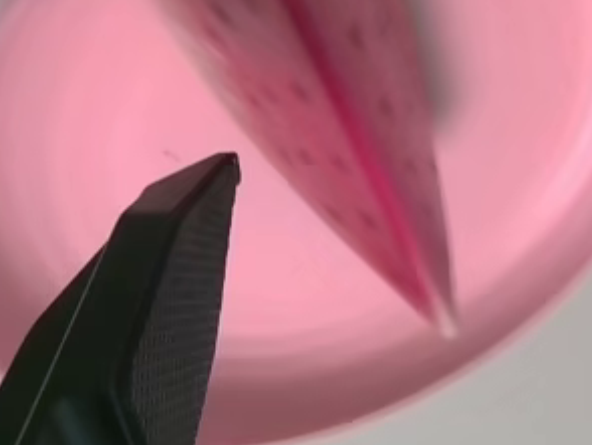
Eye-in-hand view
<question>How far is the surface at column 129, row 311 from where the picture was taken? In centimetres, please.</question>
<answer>roughly 9.1 centimeters</answer>
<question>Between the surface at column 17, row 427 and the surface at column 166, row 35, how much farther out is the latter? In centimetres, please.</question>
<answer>roughly 8.8 centimeters</answer>
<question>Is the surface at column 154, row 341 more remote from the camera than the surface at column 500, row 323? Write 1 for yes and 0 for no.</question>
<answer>0</answer>
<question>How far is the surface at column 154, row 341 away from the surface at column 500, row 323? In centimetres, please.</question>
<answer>roughly 18.0 centimeters</answer>
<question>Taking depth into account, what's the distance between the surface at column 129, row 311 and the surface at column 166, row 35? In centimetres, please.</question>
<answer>roughly 9.2 centimeters</answer>
